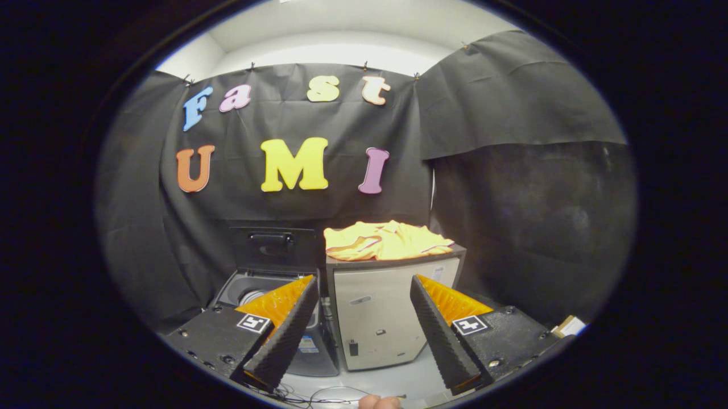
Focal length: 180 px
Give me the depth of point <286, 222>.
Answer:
92.8cm.
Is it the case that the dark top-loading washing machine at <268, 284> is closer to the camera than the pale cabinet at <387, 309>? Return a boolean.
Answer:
False
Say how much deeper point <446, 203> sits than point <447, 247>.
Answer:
45.1cm.
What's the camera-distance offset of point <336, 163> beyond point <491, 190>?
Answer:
30.2cm.
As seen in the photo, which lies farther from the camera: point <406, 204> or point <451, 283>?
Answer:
Point <406, 204>.
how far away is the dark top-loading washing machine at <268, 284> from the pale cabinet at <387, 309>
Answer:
48.9cm.
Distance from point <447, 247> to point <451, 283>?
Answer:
15.4cm.
